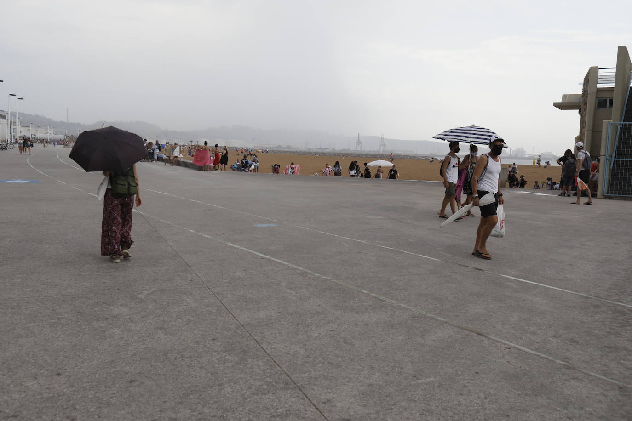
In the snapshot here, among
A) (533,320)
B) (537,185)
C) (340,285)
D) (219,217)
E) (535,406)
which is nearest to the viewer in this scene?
(535,406)

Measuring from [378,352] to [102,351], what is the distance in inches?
79.5

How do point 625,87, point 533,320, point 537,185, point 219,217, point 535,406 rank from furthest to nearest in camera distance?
1. point 537,185
2. point 625,87
3. point 219,217
4. point 533,320
5. point 535,406

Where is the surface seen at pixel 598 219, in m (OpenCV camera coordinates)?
(6.76, 0.20, 11.77)

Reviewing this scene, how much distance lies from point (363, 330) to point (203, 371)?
1.43m

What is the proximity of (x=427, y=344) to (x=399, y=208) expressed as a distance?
28.9ft

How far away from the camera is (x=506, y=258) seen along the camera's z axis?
7242 millimetres

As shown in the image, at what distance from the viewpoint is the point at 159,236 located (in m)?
7.82

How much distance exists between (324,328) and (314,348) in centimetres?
41

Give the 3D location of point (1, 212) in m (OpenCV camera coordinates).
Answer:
(-6.13, 0.04, 9.57)

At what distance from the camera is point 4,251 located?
6480 millimetres

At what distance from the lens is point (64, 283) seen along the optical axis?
5.16 metres

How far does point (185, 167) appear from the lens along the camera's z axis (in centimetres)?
3112

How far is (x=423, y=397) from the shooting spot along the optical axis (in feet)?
10.00

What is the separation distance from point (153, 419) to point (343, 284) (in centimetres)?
305

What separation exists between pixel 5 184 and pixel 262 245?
11.7 meters

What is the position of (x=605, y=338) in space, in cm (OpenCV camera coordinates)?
(245, 109, 417)

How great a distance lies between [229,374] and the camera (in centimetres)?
325

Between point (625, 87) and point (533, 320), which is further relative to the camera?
point (625, 87)

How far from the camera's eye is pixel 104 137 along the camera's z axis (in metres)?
5.96

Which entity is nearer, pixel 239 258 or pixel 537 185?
pixel 239 258

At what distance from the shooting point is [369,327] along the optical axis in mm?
4184

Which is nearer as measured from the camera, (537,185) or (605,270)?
(605,270)
